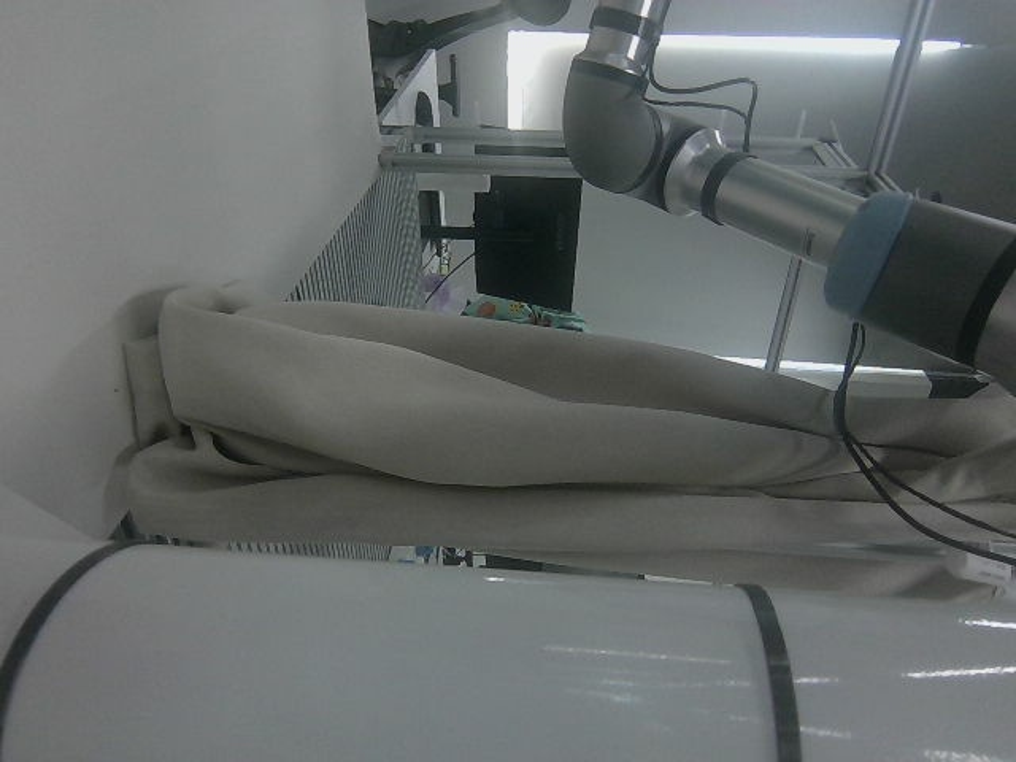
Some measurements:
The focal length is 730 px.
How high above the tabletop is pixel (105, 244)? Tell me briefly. It's 0.0 cm up.
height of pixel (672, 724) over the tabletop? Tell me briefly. Its height is 42.0 cm.
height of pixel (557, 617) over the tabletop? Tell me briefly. It's 38.2 cm up.
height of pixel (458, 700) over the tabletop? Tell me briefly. Its height is 35.0 cm.
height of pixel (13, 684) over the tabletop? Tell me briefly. Its height is 19.8 cm.
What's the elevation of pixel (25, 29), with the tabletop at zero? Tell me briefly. It's 0.0 cm up.
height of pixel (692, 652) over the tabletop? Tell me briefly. Its height is 42.9 cm.
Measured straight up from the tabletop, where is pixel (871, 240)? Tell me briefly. Its height is 62.5 cm.
